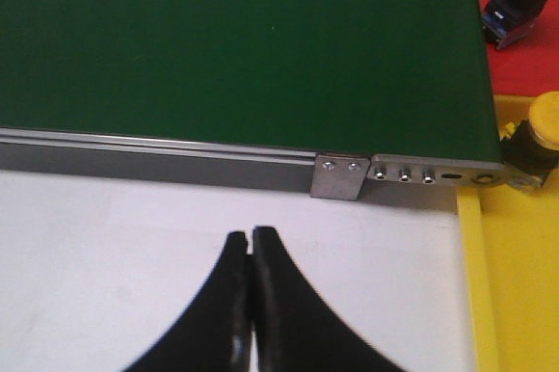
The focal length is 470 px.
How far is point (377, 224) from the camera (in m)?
0.337
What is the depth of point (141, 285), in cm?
32.6
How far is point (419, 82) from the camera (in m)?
0.309
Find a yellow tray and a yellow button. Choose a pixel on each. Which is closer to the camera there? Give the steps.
Yellow tray: pixel (511, 225), depth ≈ 33.1 cm
Yellow button: pixel (545, 107), depth ≈ 28.9 cm
Compare the depths: 28.9 < 33.1
Closer: yellow button
